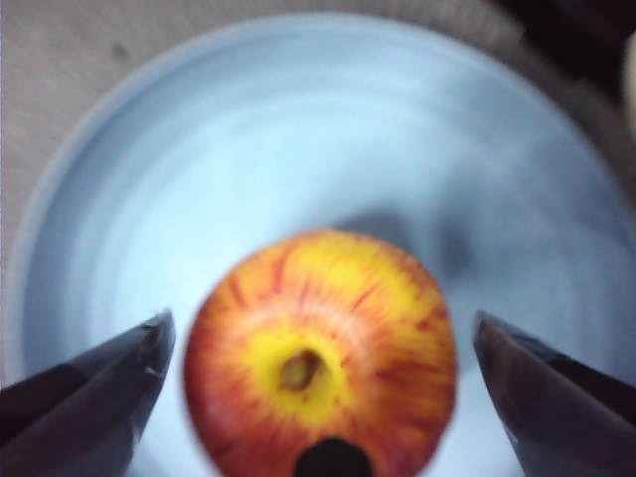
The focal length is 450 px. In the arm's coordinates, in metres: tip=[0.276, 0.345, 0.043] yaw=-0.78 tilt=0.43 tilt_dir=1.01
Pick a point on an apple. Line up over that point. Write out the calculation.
Apple: at (321, 340)
Where the gripper would land: (325, 323)
Offset right in the image ≈ 0.003 m
Offset up in the image ≈ 0.003 m
Image right, in the arm's axes = (cos(yaw), sin(yaw)) = (cos(-0.78), sin(-0.78)) = (0.711, -0.703)
Image up, in the arm's axes = (-sin(yaw), cos(yaw)) = (0.703, 0.711)
Move = offset right × image right + offset up × image up = 0.003 × (0.711, -0.703) + 0.003 × (0.703, 0.711) = (0.004, 0.000) m
Goal = tip + move = (0.276, 0.345) + (0.004, 0.000) = (0.280, 0.345) m
Distance to move = √(0.004² + 0.000²) = 0.004 m
Lined up to begin with (within 0.02 m)? 0.004 < 0.02, so yes
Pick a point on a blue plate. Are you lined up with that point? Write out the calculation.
Blue plate: at (274, 128)
Where the gripper would land: (325, 323)
Offset right in the image ≈ -0.019 m
Offset up in the image ≈ 0.064 m
Image right, in the arm's axes = (cos(yaw), sin(yaw)) = (cos(-0.78), sin(-0.78)) = (0.711, -0.703)
Image up, in the arm's axes = (-sin(yaw), cos(yaw)) = (0.703, 0.711)
Move = offset right × image right + offset up × image up = -0.019 × (0.711, -0.703) + 0.064 × (0.703, 0.711) = (0.031, 0.059) m
Goal = tip + move = (0.276, 0.345) + (0.031, 0.059) = (0.307, 0.404) m
Distance to move = √(0.031² + 0.059²) = 0.067 m
Lined up (within 0.02 m)? 0.067 ≥ 0.02, so no
